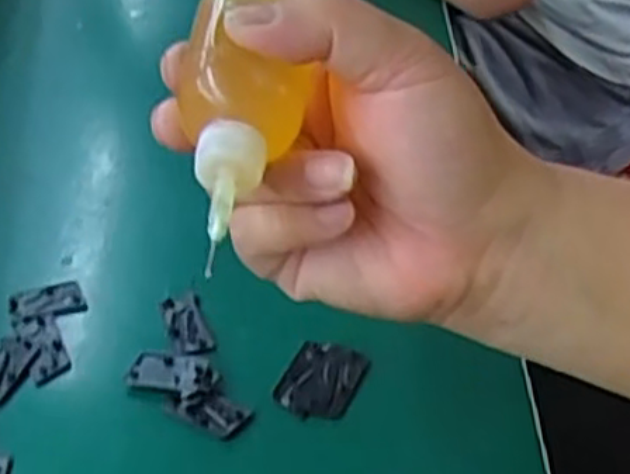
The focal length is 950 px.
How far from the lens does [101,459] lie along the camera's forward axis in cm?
37.1

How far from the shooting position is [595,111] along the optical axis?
0.79 metres

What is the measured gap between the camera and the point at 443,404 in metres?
0.38

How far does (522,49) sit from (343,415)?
18.99 inches

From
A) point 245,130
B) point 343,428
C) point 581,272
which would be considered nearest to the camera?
point 245,130

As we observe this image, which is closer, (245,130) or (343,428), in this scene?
(245,130)

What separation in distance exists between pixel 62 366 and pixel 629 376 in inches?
8.99

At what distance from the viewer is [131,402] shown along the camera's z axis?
1.264 ft

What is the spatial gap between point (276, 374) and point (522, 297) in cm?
12.6

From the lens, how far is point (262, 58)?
0.27 m

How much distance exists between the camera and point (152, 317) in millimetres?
418

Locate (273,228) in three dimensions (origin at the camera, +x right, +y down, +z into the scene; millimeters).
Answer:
(-13, -3, 292)

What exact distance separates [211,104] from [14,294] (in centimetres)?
19.8

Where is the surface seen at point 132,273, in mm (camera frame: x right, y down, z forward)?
(-84, 17, 435)

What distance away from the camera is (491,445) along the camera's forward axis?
0.36 meters

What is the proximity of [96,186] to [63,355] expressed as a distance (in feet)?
0.37

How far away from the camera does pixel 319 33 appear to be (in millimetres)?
272

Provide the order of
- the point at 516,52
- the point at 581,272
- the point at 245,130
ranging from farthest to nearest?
the point at 516,52, the point at 581,272, the point at 245,130

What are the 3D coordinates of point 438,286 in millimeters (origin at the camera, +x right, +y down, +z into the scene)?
(38, 15, 298)

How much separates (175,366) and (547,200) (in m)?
0.17

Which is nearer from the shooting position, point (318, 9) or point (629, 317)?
point (318, 9)

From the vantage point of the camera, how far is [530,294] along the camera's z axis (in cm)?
30.3
